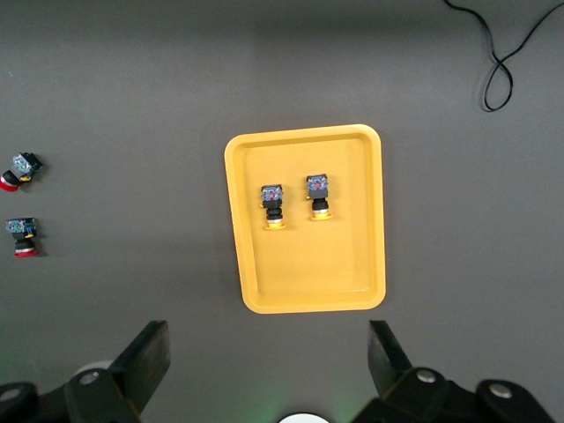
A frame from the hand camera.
Query: What distance is point <391, 129> from the camera at (meters)?
Result: Roughly 0.582 m from the viewpoint.
Query: What is the true 3D distance from point <134, 216> to point <137, 287> (meters)?
Result: They're about 0.150 m apart.
Query: Say the depth of point <134, 216>. Answer in meters.
Result: It's 0.658 m away.
Query: How do point <342, 48> and point <45, 330> compare, which is closer to the camera?
Result: Point <342, 48>.
Query: What depth does the camera see point <134, 79> at (meters)?
Result: 0.601 m.
Query: Point <434, 213> is how far from the camera (meters)?
Result: It's about 0.607 m away.
Query: Range to point <137, 287> (meters)?
Result: Roughly 0.691 m.
